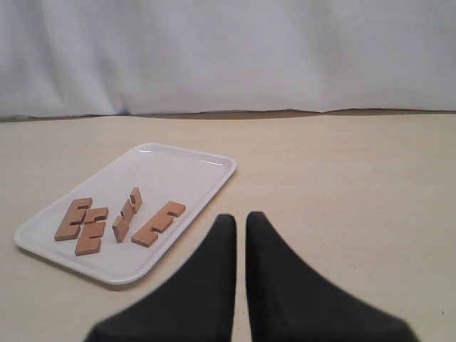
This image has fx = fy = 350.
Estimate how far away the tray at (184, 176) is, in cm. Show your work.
True span ~ 26.9 cm
Edges: (61, 264), (219, 155)
Span in pixels = sqrt((219 - 61)**2 + (264 - 155)**2) = 192 px
Depth = focal length * true span / span in pixels = 350 * 26.9 / 192 = 49.0 cm
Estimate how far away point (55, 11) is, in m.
0.642
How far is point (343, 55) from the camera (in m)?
0.614
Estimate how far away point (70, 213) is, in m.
0.466
